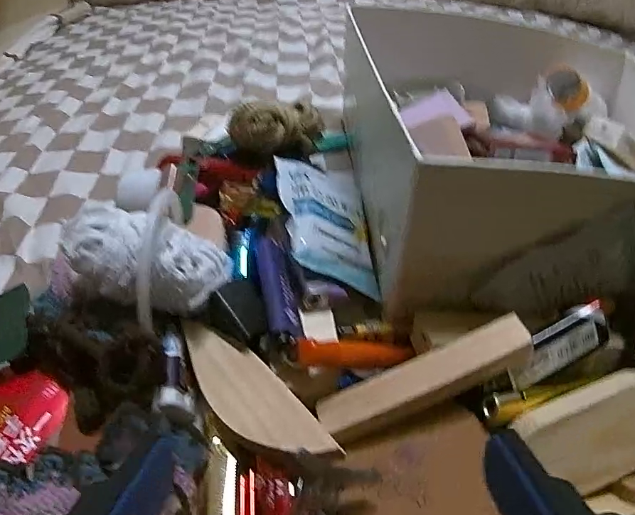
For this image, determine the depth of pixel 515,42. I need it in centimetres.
35.5 centimetres
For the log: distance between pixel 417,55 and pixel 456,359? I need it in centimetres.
30.6 centimetres
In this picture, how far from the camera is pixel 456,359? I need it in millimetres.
172 millimetres
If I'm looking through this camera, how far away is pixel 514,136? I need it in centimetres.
30.7 centimetres
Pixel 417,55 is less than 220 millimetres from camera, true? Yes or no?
no
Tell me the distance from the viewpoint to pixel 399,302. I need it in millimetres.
215 millimetres
